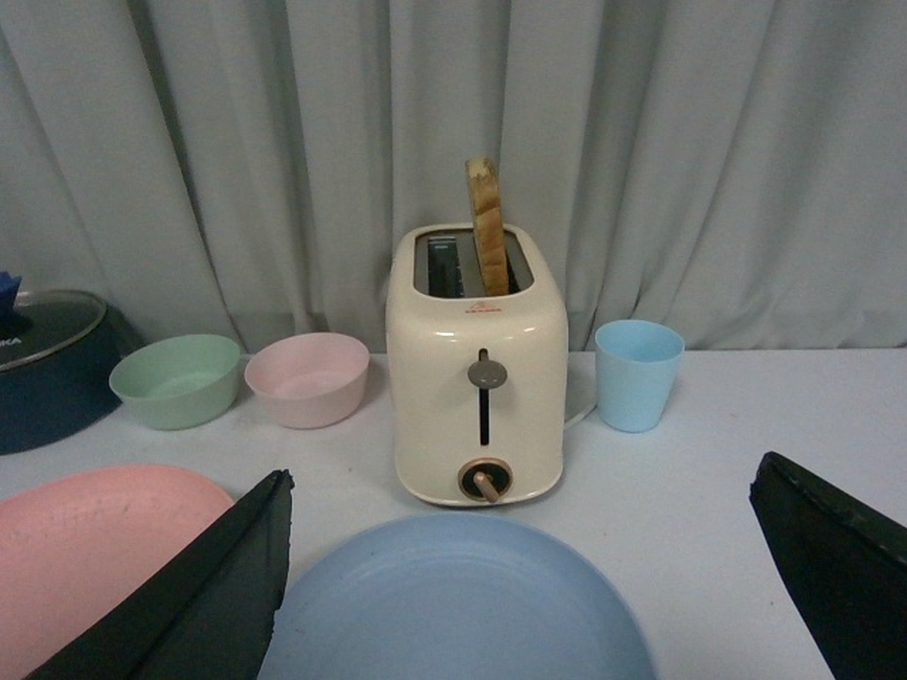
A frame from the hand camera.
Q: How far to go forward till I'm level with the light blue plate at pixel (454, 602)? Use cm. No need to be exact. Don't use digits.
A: Fifteen centimetres
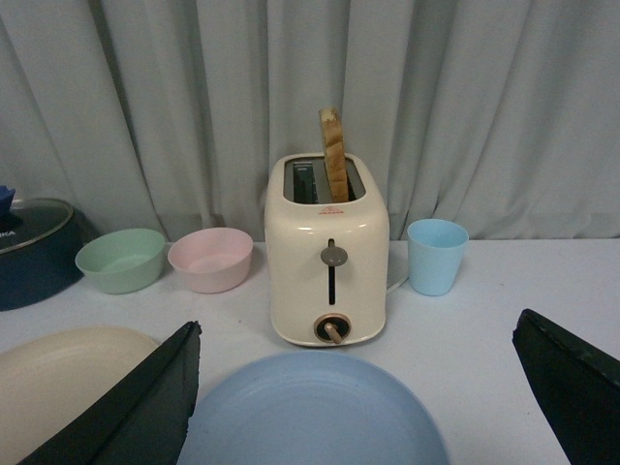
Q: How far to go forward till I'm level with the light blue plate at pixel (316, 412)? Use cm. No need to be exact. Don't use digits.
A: Fifteen centimetres
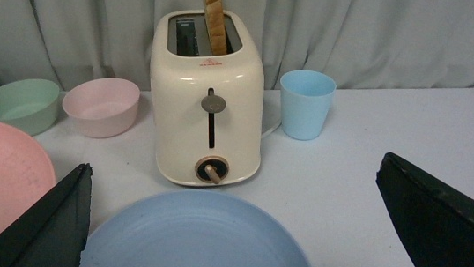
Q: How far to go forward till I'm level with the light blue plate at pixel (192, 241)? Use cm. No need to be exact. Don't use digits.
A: Sixteen centimetres
